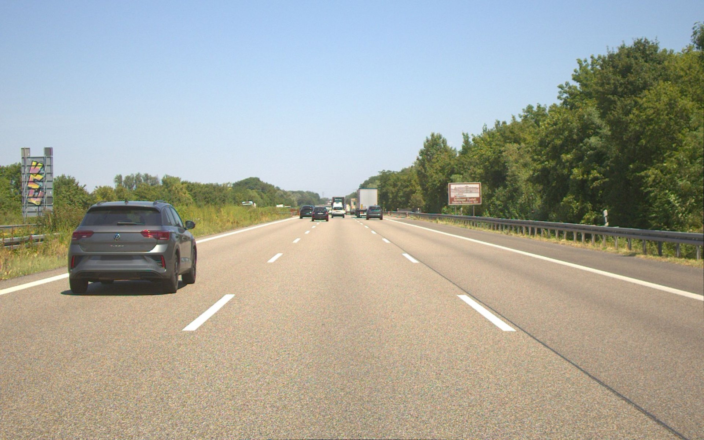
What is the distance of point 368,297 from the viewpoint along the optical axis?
65.3 ft

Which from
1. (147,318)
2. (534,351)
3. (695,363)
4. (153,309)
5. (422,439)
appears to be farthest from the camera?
(153,309)

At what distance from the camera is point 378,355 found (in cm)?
1249

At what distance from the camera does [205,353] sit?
1267 centimetres

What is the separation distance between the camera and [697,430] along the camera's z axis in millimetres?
8461

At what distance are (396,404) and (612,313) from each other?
8.53m

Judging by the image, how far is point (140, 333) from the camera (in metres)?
14.5

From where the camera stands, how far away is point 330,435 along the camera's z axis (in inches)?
323

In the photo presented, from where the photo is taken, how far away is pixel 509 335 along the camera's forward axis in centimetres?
1441

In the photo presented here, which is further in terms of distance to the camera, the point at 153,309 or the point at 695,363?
the point at 153,309

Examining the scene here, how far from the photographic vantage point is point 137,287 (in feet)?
62.6

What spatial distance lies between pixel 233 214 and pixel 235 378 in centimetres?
6408

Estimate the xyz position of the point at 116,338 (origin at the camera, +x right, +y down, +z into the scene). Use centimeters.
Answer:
(-261, 136, 1405)

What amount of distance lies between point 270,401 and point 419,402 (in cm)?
114

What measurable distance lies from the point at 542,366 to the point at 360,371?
1.72 m

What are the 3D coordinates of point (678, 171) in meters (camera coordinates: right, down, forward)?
(14.23, -1.91, 54.29)

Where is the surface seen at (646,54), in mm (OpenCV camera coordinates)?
(13011, -7020, 55114)

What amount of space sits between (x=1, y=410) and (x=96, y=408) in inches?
26.8

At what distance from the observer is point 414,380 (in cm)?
1083

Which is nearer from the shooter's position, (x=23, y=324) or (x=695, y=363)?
(x=695, y=363)

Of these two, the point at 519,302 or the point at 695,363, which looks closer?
the point at 695,363

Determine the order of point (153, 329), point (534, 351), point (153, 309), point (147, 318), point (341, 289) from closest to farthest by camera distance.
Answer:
point (534, 351)
point (153, 329)
point (147, 318)
point (153, 309)
point (341, 289)

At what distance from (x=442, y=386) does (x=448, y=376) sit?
2.25 feet
